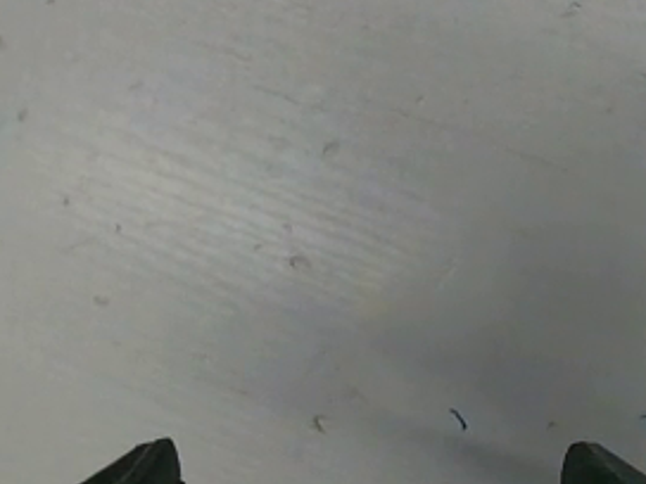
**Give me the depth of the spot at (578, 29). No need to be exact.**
About 17 centimetres

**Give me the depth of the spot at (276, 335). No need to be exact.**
About 20 centimetres

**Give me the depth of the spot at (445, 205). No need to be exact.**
About 18 centimetres

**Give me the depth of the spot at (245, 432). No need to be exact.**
About 21 centimetres

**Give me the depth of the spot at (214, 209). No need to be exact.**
About 20 centimetres

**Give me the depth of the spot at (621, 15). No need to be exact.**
About 17 centimetres

